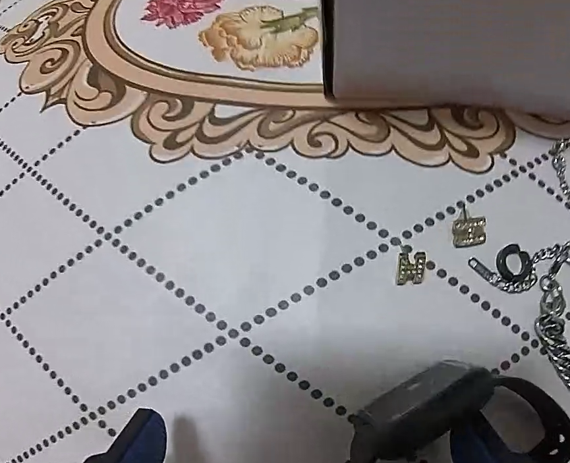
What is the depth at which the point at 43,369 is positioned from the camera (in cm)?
13.3

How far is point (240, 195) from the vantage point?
0.145m

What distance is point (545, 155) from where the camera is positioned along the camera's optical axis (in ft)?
0.463

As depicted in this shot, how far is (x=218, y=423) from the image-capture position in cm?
12.2

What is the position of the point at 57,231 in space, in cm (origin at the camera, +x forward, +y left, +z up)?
(14.9, 9.5, 0.3)

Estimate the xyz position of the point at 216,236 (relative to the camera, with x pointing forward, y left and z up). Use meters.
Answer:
(0.142, 0.024, -0.001)

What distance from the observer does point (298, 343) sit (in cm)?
12.8

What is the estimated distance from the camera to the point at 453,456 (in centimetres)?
9.8

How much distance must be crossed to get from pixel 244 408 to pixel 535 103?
0.540 ft

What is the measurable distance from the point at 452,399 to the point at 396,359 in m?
0.030

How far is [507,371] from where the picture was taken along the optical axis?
11.8 centimetres

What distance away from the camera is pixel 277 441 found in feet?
0.389

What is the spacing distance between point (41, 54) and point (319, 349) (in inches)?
8.57

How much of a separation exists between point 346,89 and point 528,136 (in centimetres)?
7.7

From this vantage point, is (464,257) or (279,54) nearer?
(464,257)

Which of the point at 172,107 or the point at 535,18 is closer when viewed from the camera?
the point at 535,18

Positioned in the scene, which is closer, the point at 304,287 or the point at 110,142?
the point at 304,287

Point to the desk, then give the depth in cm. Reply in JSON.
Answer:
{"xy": [51, 274], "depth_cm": 14.4}
